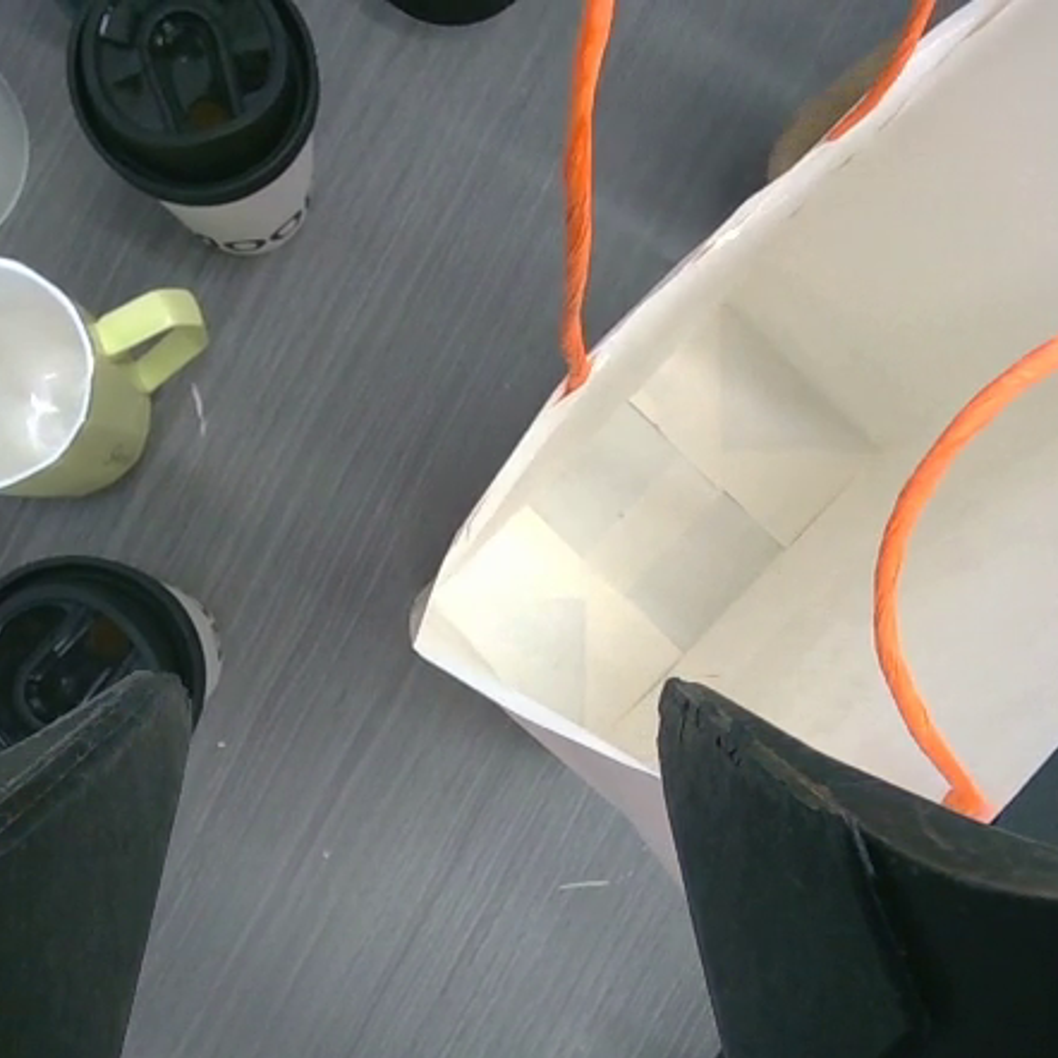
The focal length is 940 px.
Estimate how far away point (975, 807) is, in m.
0.180
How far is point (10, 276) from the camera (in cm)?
33.2
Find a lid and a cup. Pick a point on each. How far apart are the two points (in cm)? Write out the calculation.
Lid: at (190, 89), depth ≈ 32.4 cm
Cup: at (10, 393), depth ≈ 38.0 cm
Gap in the image plane ≈ 12.9 cm
Depth gap = 38.0 − 32.4 = 5.6 cm
Distance = √(gap in the image plane² + depth gap²) = √(12.9² + 5.6²) = 14.1 cm
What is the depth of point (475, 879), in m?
0.454
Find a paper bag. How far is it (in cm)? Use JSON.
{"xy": [680, 525], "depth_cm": 45.3}
